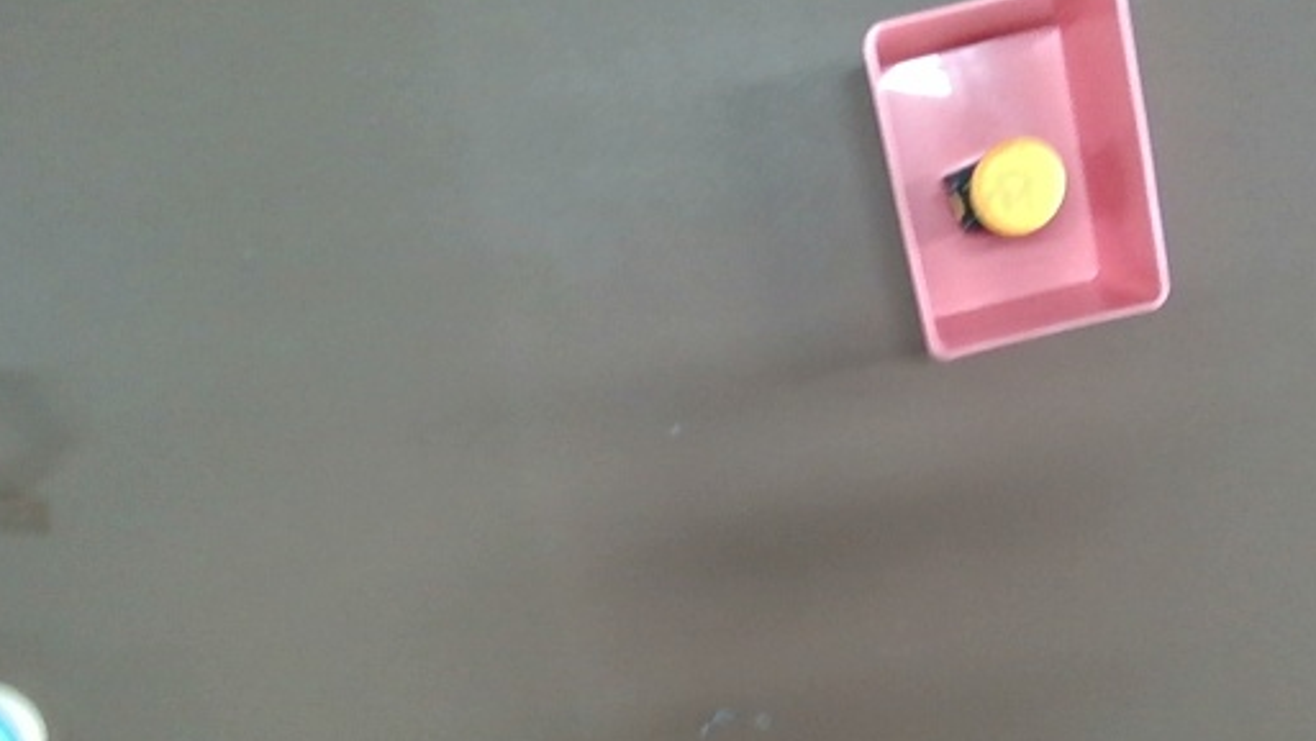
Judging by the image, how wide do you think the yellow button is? 40 millimeters
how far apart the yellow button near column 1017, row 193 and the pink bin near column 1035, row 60 104 millimeters
